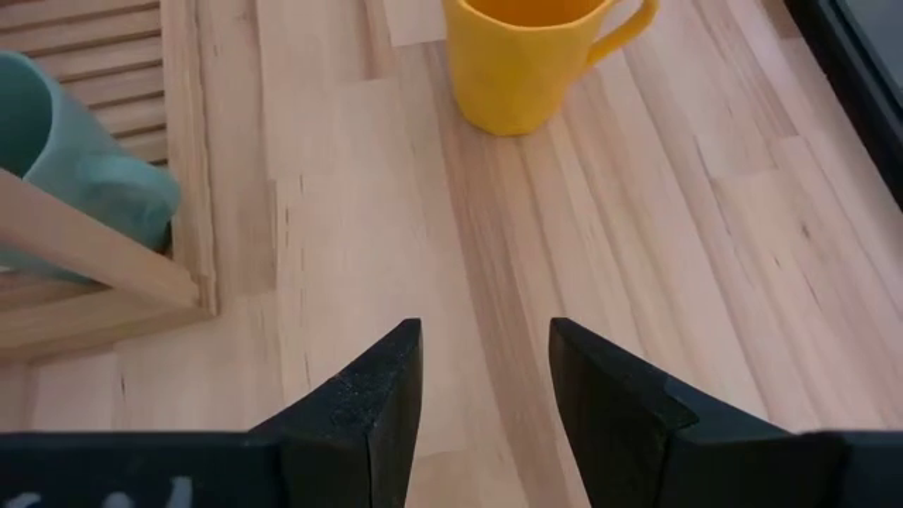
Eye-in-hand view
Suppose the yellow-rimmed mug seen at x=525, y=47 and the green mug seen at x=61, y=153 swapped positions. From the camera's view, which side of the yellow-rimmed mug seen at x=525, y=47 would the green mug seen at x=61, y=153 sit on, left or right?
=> Right
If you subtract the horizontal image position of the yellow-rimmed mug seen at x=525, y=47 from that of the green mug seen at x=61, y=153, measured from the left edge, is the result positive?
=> No
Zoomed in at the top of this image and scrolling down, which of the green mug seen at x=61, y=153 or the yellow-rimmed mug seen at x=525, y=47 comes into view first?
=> The yellow-rimmed mug
